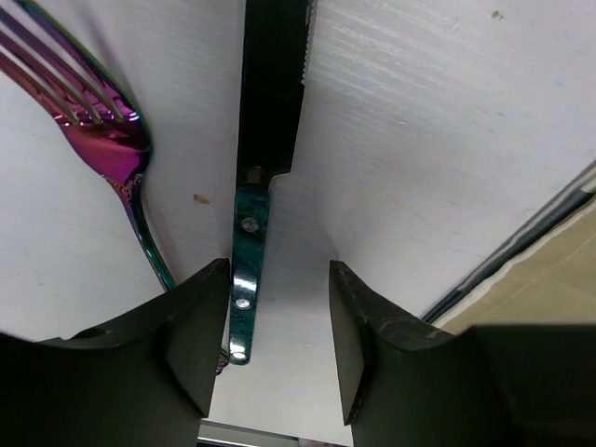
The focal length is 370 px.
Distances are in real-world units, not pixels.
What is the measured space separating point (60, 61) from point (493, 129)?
12.3cm

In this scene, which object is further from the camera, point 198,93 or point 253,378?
point 253,378

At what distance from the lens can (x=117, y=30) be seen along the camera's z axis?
0.307 feet

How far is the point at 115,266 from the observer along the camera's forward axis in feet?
0.516

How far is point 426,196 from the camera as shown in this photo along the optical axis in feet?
0.409

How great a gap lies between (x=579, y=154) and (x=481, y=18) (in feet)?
0.183

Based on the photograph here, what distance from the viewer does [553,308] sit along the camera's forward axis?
0.524 feet

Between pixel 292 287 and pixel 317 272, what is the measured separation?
1.4 cm

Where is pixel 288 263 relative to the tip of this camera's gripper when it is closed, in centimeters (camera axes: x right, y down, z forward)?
(0.4, -0.2, 0.1)

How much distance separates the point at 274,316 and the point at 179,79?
0.378 ft

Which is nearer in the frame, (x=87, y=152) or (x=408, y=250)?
(x=87, y=152)

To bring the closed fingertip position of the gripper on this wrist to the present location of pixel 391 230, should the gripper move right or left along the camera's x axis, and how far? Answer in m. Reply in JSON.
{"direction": "right", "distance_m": 0.043}

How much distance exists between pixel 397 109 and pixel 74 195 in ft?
0.374

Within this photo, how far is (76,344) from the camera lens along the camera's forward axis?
0.063 m

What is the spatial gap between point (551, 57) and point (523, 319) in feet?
0.393

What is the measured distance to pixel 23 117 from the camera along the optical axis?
4.39 inches

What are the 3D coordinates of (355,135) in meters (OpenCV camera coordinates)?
(0.019, -0.028, 0.110)

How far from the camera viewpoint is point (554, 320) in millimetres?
165

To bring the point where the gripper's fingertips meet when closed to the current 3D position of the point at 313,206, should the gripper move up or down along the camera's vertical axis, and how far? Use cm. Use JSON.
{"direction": "up", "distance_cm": 2.4}

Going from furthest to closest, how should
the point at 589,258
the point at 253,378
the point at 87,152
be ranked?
the point at 253,378 → the point at 589,258 → the point at 87,152

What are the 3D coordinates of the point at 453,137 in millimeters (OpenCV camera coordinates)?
(49, -27, 110)

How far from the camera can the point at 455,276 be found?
0.151 meters

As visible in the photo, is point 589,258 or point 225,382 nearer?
point 589,258

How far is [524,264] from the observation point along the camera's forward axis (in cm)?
14.1

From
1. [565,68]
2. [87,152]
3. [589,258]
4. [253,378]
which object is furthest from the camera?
[253,378]

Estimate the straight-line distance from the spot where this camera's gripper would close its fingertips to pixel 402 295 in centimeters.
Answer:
5.8

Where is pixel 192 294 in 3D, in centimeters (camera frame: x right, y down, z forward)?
(-2.8, 1.9, 10.3)
